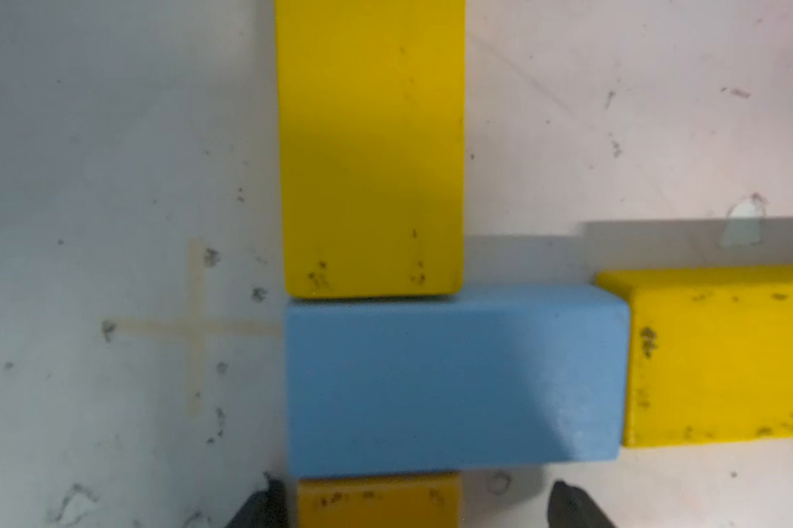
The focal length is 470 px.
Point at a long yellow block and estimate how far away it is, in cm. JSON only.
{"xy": [762, 350], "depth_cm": 8.6}
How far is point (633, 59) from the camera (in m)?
0.09
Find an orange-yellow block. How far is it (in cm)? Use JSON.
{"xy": [376, 526], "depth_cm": 8.2}
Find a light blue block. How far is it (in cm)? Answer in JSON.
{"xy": [480, 377], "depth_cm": 7.9}
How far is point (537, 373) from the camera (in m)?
0.08
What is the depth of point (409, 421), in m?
0.08
